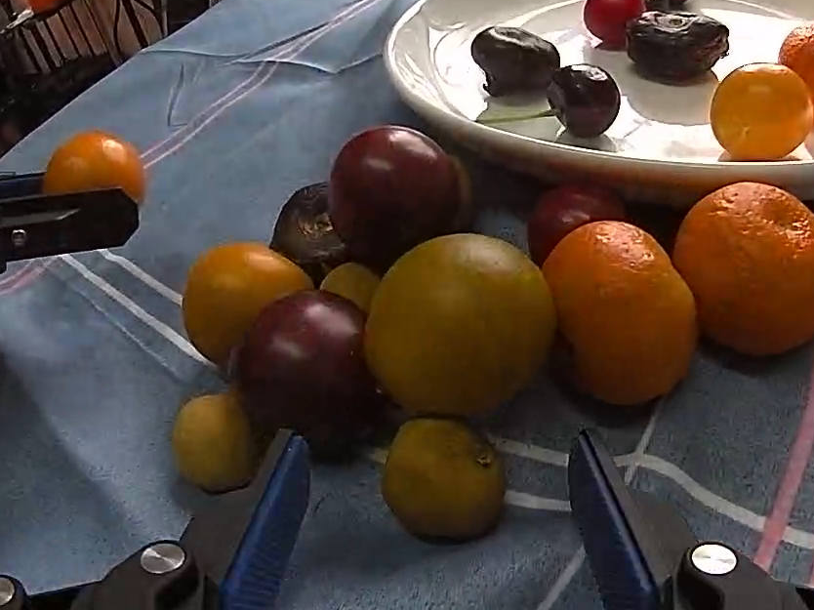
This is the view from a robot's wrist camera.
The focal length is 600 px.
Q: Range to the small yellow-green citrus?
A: It's about 12.0 cm away.
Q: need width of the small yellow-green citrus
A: I'd say 2.7 cm.
